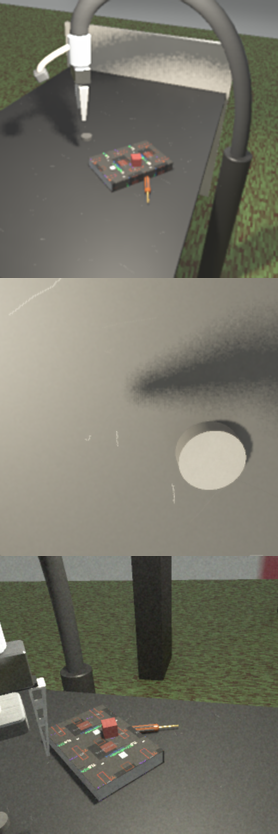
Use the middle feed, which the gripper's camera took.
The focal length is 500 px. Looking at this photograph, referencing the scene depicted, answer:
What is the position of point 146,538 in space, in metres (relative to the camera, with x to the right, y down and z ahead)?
(0.004, 0.072, 0.300)

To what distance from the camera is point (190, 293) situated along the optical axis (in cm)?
24.7

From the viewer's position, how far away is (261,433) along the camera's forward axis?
0.279 m

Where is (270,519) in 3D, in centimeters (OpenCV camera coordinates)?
(7.7, 6.0, 30.2)

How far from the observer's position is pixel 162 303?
0.247 metres

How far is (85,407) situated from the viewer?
0.869 feet

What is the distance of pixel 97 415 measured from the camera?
0.876ft

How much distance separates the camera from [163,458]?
28.0cm

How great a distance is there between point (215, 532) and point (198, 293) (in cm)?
14.0

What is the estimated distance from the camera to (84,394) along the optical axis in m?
0.262

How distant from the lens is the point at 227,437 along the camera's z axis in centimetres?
26.4

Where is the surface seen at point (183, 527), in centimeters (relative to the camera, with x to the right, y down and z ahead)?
(2.6, 6.5, 29.9)

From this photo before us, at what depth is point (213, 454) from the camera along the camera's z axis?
26.8 cm
